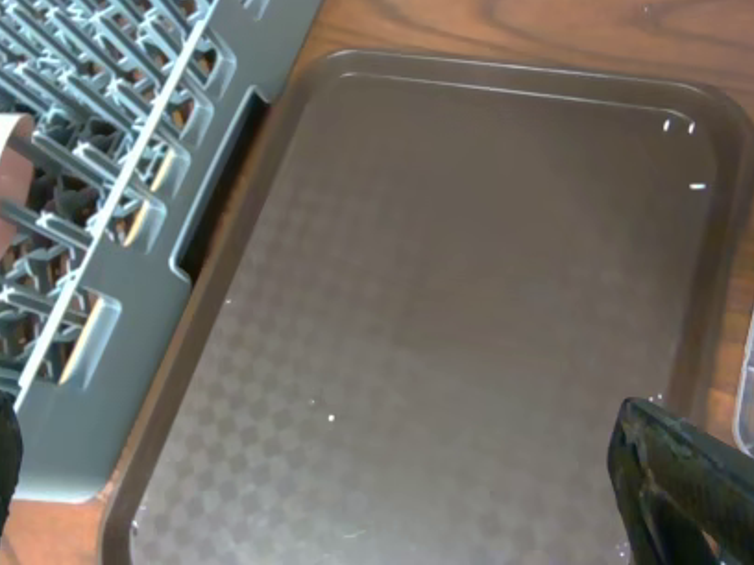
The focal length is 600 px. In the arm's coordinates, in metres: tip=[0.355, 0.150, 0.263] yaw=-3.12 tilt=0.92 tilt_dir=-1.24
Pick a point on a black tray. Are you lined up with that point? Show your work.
Black tray: at (466, 287)
Going straight down, the gripper lands at: (494, 488)
Gap right in the image ≈ -0.004 m
Gap up in the image ≈ 0.113 m
Image right, in the arm's axes = (cos(yaw), sin(yaw)) = (cos(-3.12), sin(-3.12)) = (-1.000, -0.022)
Image up, in the arm's axes = (-sin(yaw), cos(yaw)) = (0.022, -1.000)
Move = gap right · image right + gap up · image up = -0.004 · (-1.000, -0.022) + 0.113 · (0.022, -1.000) = (0.006, -0.113) m
New position = tip + move = (0.355, 0.150) + (0.006, -0.113) = (0.361, 0.037) m
Length of the move = √(0.006² + (-0.113)²) = 0.113 m
Lined up (within 0.02 m)? 0.113 ≥ 0.02, so no
